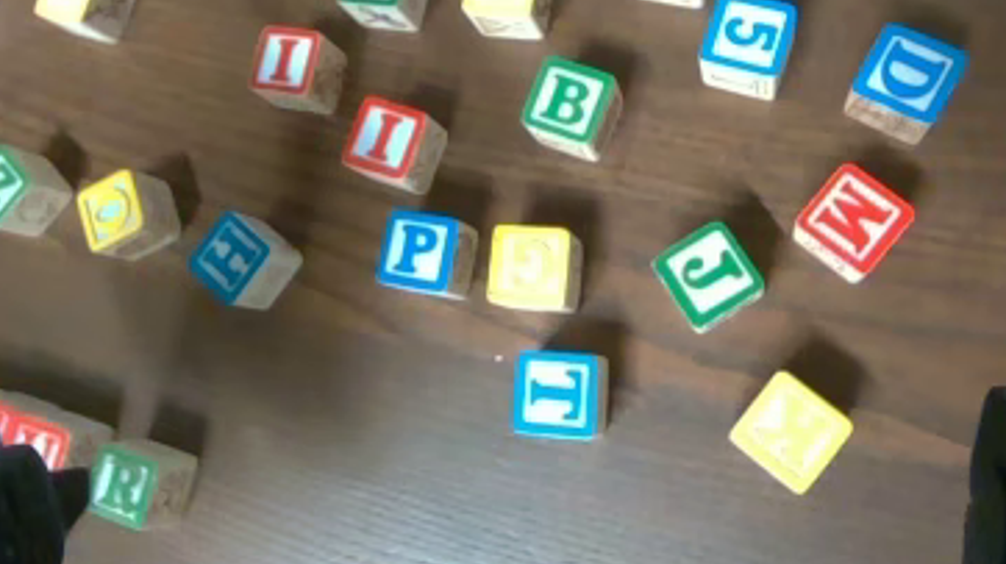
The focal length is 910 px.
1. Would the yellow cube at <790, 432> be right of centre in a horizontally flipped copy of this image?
no
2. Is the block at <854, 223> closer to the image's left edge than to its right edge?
no
